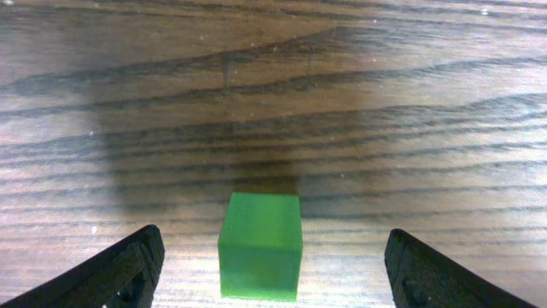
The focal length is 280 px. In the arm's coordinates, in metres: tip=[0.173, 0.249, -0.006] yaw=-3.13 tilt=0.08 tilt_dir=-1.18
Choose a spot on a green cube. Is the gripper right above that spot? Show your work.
Green cube: pixel (261, 234)
Going straight down, the gripper lands at: (273, 242)
Error right in the picture: about -0.004 m
Error up in the picture: about 0.010 m
Picture right, in the arm's axes = (cos(yaw), sin(yaw)) = (cos(-3.13), sin(-3.13)) = (-1.000, -0.012)
Picture up, in the arm's axes = (-sin(yaw), cos(yaw)) = (0.012, -1.000)
Move = error right * picture right + error up * picture up = -0.004 * (-1.000, -0.012) + 0.010 * (0.012, -1.000) = (0.004, -0.010) m
New position = tip + move = (0.173, 0.249) + (0.004, -0.010) = (0.177, 0.239) m
Distance to move = sqrt(0.004^2 + (-0.010)^2) = 0.011 m
Lined up (within 0.02 m)? 0.011 < 0.02, so yes
